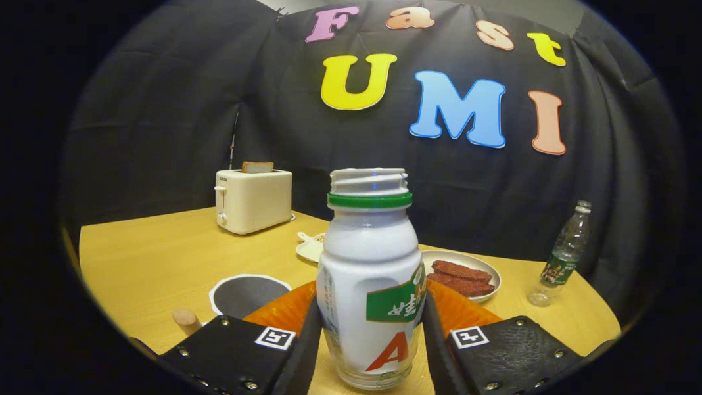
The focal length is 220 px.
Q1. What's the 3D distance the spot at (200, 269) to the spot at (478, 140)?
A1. about 84.2 cm

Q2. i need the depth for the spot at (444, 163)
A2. about 65.7 cm

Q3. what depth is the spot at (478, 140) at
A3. about 59.5 cm

